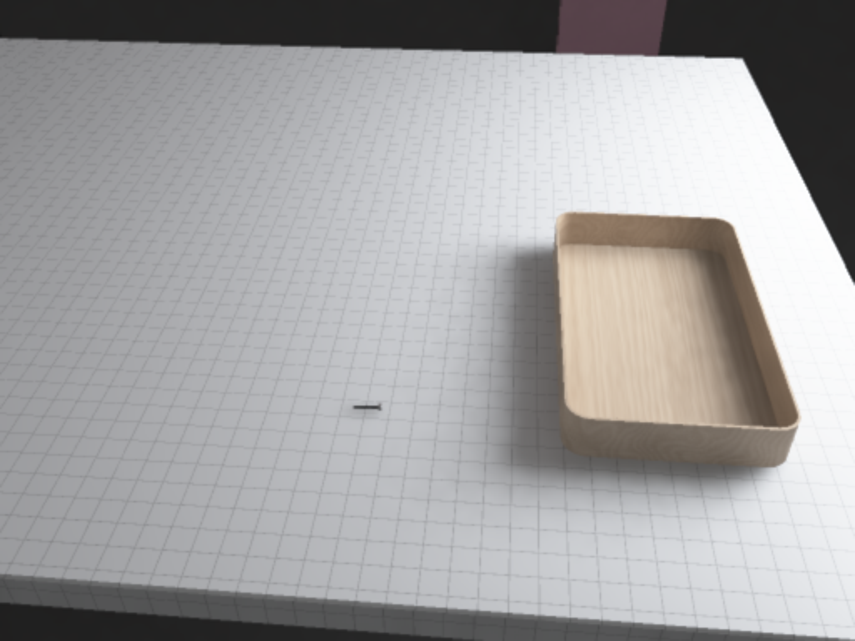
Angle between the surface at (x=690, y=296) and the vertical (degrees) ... 90
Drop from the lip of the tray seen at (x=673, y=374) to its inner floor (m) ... 0.034
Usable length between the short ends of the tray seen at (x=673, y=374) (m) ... 0.264
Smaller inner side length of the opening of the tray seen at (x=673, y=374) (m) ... 0.154
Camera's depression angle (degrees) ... 38
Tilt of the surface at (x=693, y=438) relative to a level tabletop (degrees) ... 90
